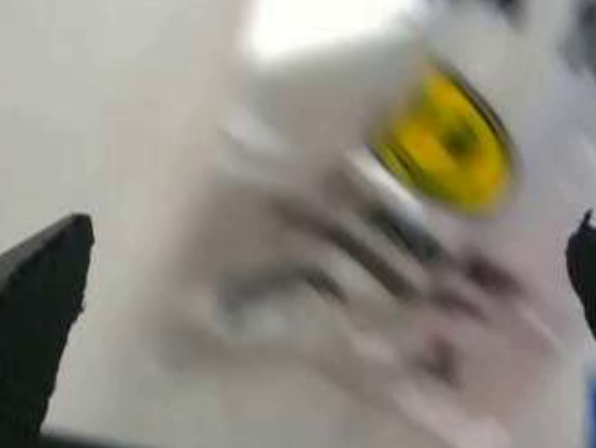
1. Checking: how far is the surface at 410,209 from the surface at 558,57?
11.1 cm
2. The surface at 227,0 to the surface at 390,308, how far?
20.3 cm
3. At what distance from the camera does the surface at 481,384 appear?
46.9 cm
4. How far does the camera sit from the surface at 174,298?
34.9 cm
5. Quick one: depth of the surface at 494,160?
38.2 cm
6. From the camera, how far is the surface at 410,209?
39.9 cm
